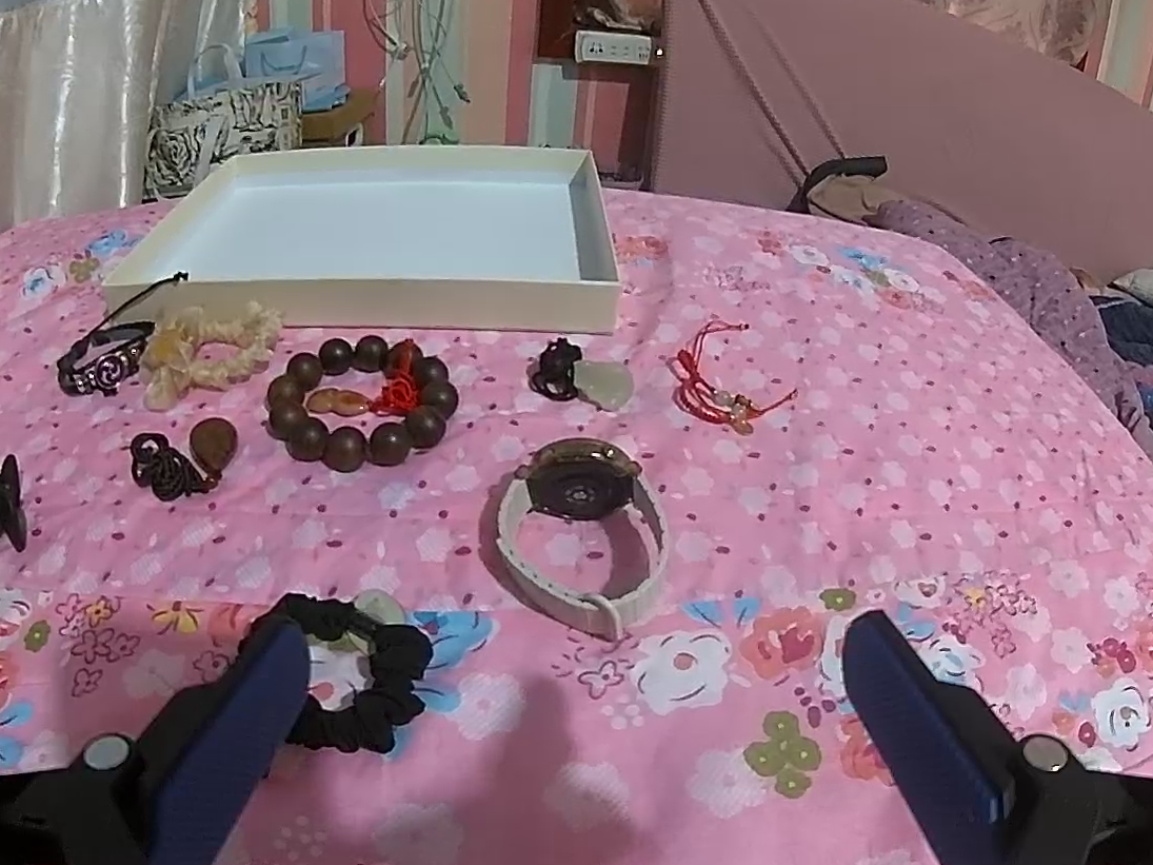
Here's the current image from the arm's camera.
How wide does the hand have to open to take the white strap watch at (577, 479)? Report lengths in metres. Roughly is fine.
0.07
